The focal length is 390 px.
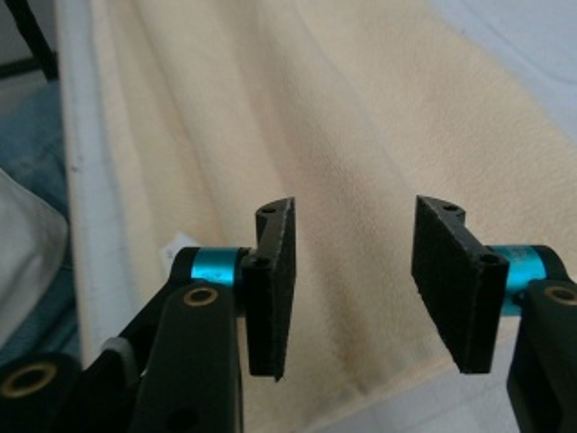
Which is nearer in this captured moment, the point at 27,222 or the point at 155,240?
the point at 155,240

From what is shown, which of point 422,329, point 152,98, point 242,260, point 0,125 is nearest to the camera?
point 242,260

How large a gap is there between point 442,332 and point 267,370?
4.0 centimetres

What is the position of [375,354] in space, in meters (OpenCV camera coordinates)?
(0.033, 0.051, 0.144)

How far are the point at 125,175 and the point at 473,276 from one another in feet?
0.63

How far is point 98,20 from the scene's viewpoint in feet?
0.98

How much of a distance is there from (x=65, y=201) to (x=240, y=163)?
0.637 ft

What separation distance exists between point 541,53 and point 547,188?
111 mm

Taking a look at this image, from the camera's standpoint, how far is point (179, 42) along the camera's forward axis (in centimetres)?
25.9

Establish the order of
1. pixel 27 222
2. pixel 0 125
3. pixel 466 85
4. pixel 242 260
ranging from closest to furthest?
pixel 242 260, pixel 466 85, pixel 27 222, pixel 0 125

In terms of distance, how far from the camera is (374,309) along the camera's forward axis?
15.6 cm

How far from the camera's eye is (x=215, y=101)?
0.23 metres

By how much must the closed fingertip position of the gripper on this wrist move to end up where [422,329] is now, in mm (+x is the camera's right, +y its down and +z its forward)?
(34, 36, 32)

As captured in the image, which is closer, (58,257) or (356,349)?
(356,349)

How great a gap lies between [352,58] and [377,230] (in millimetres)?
128

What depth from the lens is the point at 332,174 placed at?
191 millimetres

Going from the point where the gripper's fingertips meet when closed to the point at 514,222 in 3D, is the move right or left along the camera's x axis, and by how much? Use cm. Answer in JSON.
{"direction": "right", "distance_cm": 8.8}

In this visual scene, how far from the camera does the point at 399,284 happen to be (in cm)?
15.9

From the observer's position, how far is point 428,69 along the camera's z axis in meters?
0.23

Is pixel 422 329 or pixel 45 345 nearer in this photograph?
pixel 422 329

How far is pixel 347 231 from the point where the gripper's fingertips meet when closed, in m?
0.07

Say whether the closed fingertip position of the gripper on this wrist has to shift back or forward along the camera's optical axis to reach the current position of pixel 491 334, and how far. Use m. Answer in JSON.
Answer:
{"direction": "back", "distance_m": 0.039}

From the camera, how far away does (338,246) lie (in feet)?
0.57

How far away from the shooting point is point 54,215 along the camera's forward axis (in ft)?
1.01

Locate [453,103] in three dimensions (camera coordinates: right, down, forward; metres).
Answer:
(0.094, -0.064, 0.217)

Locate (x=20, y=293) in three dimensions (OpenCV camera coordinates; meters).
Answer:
(-0.168, 0.048, 0.257)

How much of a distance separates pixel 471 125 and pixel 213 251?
0.584 ft
